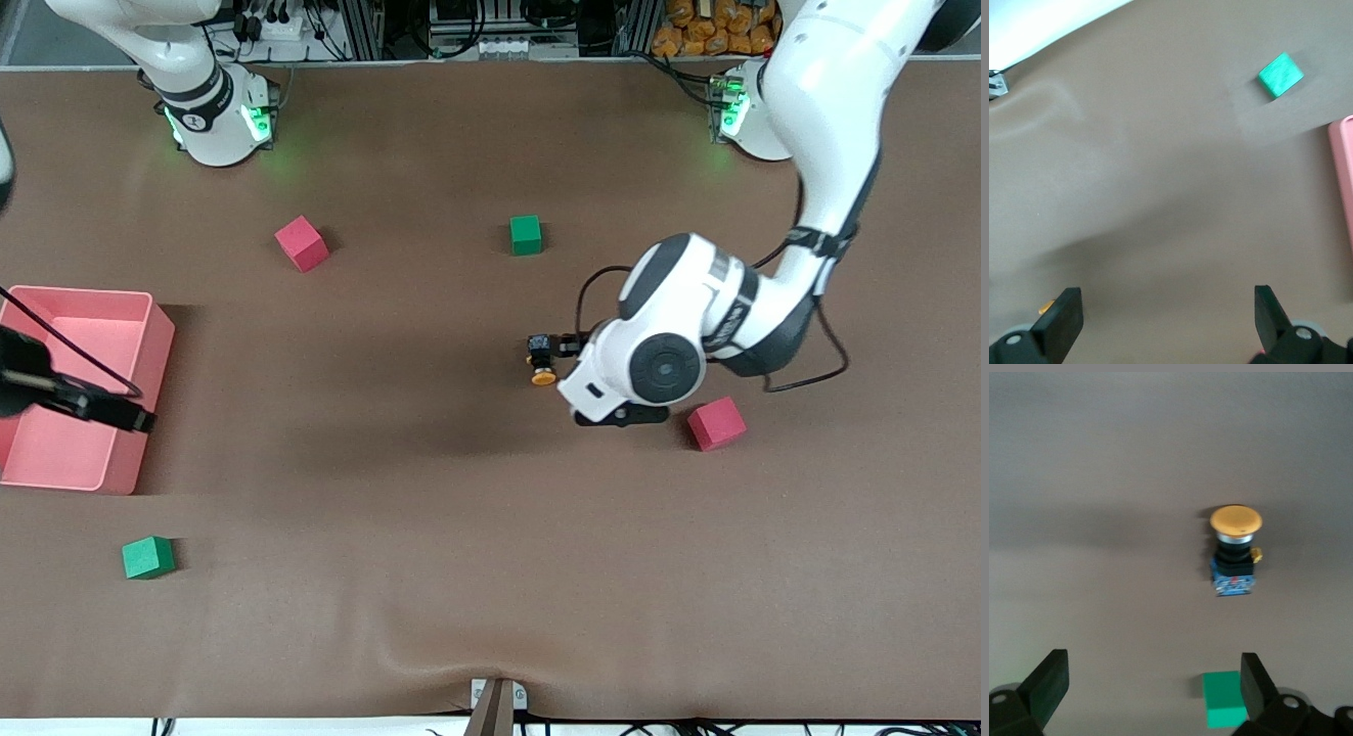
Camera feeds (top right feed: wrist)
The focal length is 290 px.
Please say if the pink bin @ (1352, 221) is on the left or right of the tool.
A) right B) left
A) right
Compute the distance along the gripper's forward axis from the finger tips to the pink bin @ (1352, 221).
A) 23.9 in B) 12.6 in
B) 12.6 in
